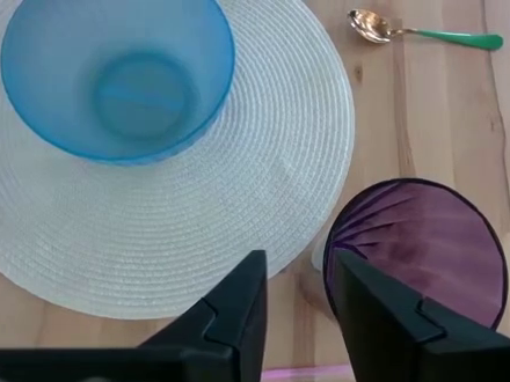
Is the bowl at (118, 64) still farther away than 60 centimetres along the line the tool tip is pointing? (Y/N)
N
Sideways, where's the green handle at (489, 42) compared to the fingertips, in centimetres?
right by 21.6 centimetres
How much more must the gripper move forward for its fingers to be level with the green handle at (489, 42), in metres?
0.332 metres
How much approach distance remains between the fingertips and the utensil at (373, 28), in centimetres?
31.4 centimetres
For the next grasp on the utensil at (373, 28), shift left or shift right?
right
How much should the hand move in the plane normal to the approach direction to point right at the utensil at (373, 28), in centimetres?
right by 8.9 centimetres, up by 8.9 centimetres
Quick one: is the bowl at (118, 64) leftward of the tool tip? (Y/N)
Y
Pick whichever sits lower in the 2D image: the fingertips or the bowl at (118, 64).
the fingertips
